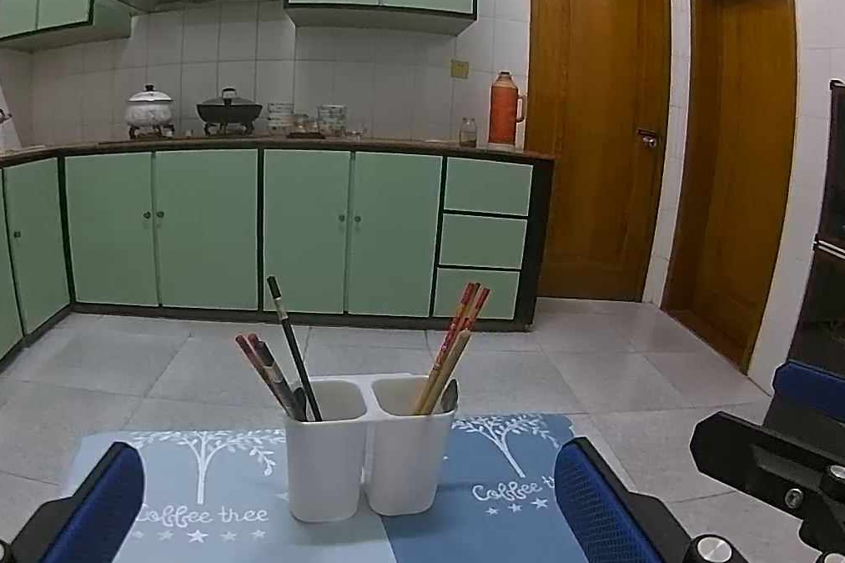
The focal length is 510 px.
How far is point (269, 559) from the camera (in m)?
0.40
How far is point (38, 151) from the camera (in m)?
1.80
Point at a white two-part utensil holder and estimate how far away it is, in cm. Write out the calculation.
Position in the image: (369, 427)
Edges: (287, 451), (446, 442)
Size in the image = √((446 - 287)² + (451 - 442)²) = 159 px
True size ≈ 13.9 cm
Depth = focal length · true size / size in the image = 510 · 13.9 / 159 = 44.6 cm
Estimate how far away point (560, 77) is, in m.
2.30
